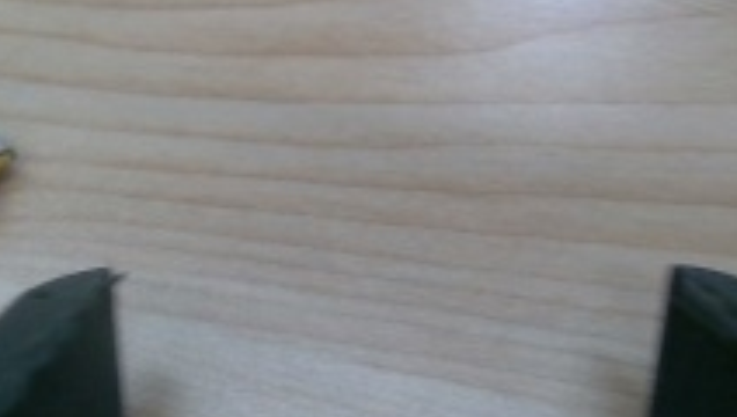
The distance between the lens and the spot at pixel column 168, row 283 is 11.3 centimetres.
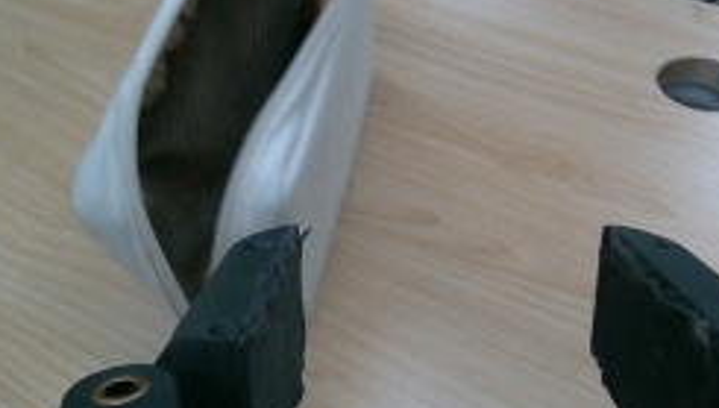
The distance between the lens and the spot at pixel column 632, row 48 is 37.8 centimetres.
